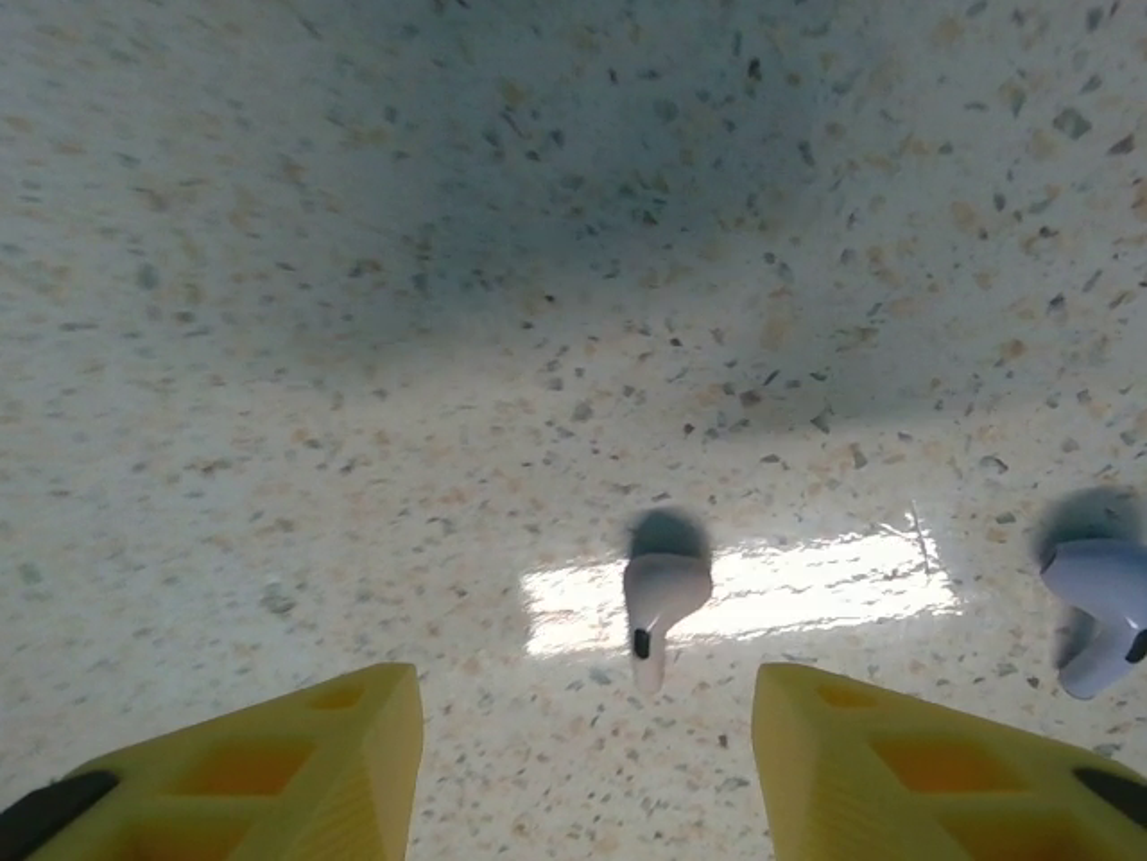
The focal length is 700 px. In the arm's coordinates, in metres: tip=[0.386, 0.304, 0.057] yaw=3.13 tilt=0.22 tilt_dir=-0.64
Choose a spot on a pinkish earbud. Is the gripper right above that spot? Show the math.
Pinkish earbud: at (660, 603)
Where the gripper would land: (625, 545)
Error right in the image ≈ 0.008 m
Error up in the image ≈ -0.004 m
Image right, in the arm's axes = (cos(yaw), sin(yaw)) = (cos(3.13), sin(3.13)) = (-1.000, 0.012)
Image up, in the arm's axes = (-sin(yaw), cos(yaw)) = (-0.012, -1.000)
Move = error right × image right + error up × image up = 0.008 × (-1.000, 0.012) + (-0.004) × (-0.012, -1.000) = (-0.008, 0.004) m
Target = tip + move = (0.386, 0.304) + (-0.008, 0.004) = (0.378, 0.308) m
Distance to move = √((-0.008)² + 0.004²) = 0.009 m
Lined up (within 0.02 m)? 0.009 < 0.02, so yes
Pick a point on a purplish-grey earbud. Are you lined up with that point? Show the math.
Purplish-grey earbud: at (1095, 616)
Where the gripper would land: (625, 545)
Error right in the image ≈ 0.078 m
Error up in the image ≈ -0.003 m
Image right, in the arm's axes = (cos(yaw), sin(yaw)) = (cos(3.13), sin(3.13)) = (-1.000, 0.012)
Image up, in the arm's axes = (-sin(yaw), cos(yaw)) = (-0.012, -1.000)
Move = error right × image right + error up × image up = 0.078 × (-1.000, 0.012) + (-0.003) × (-0.012, -1.000) = (-0.078, 0.004) m
Target = tip + move = (0.386, 0.304) + (-0.078, 0.004) = (0.308, 0.308) m
Distance to move = √((-0.078)² + 0.004²) = 0.078 m
Lined up (within 0.02 m)? 0.078 ≥ 0.02, so no
